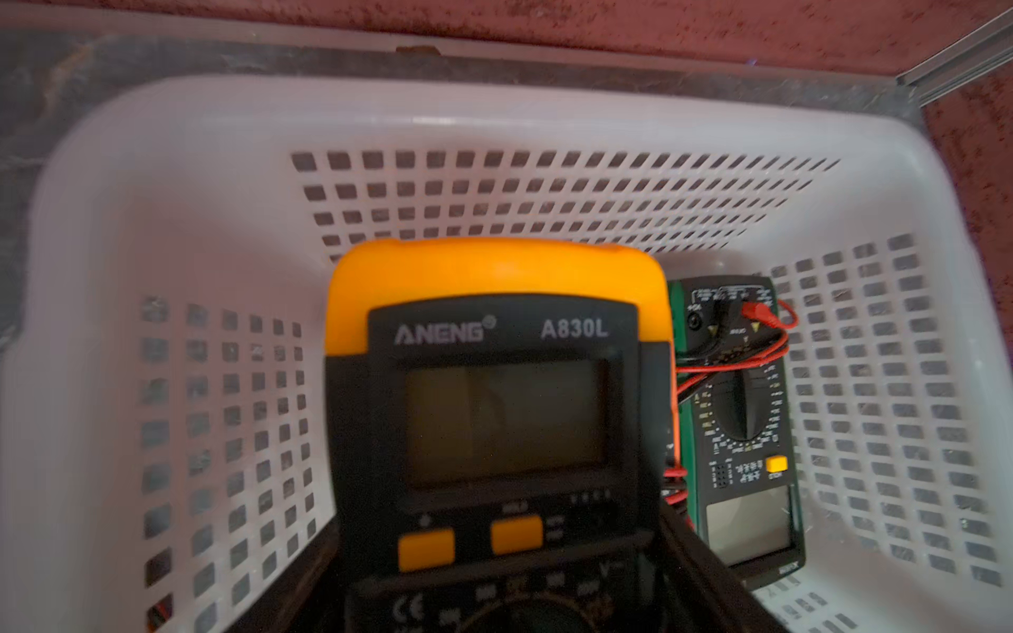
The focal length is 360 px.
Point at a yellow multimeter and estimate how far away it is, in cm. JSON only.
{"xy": [494, 285], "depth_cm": 6.8}
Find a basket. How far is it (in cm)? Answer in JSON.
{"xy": [384, 99], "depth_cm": 10.6}
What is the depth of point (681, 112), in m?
0.136
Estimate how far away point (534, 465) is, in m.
0.071
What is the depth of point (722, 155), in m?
0.155
